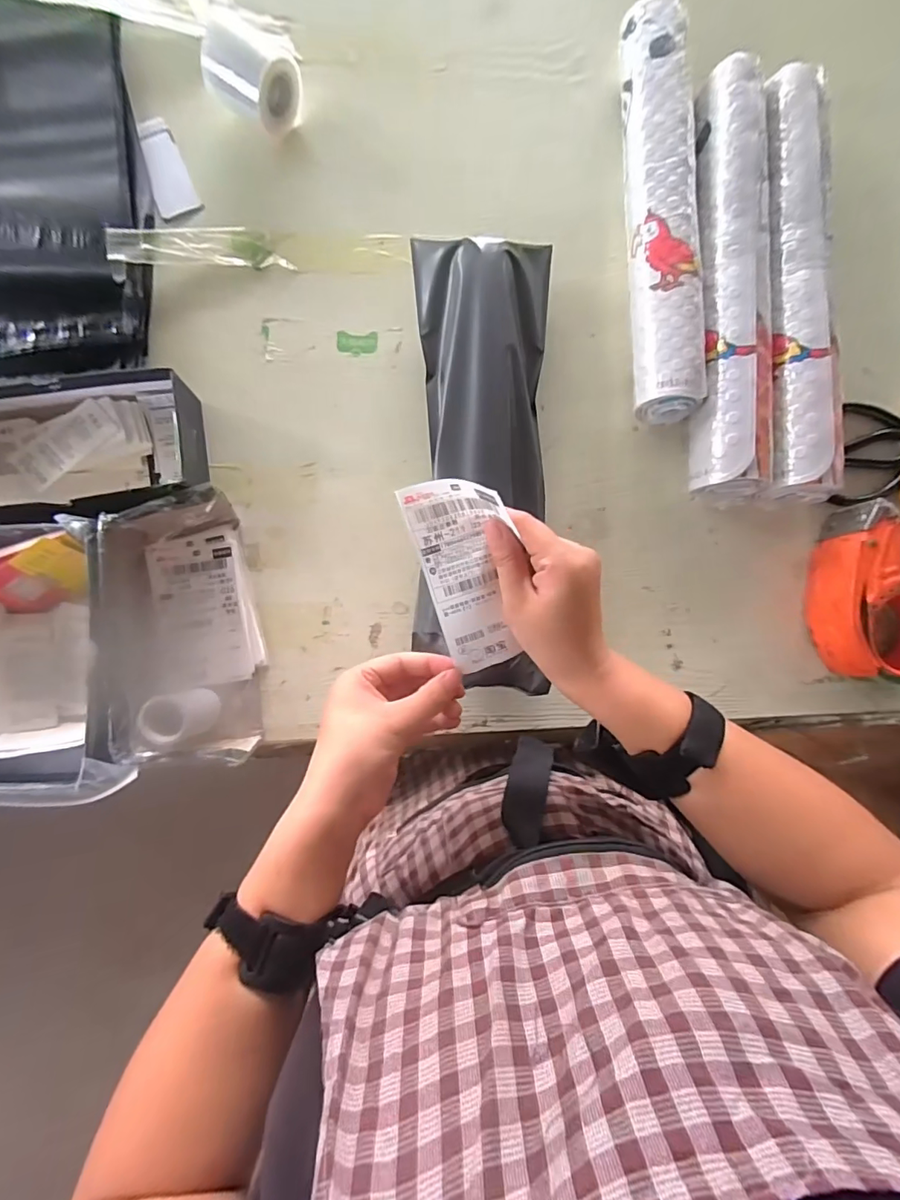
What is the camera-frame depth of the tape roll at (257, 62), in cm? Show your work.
Edge pixels: (201, 36), (302, 105)
True size parallel to the image plane: about 11.7 cm
Size in the image = sqrt((302 - 201)^2 + (105 - 36)^2) = 122 px
Focal length: about 500 px
Depth = focal length * true size / size in the image = 500 * 11.7 / 122 = 48.0 cm
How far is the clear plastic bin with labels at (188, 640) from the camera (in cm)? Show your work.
Edge pixels: (190, 487), (190, 759)
True size parallel to the image plane: about 24.3 cm
Size in the image = 759 - 487 = 272 px
Depth = focal length * true size / size in the image = 500 * 24.3 / 272 = 44.7 cm
